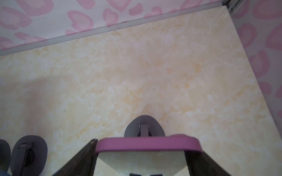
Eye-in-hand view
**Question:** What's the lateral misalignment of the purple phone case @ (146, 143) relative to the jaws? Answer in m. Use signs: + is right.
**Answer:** 0.005

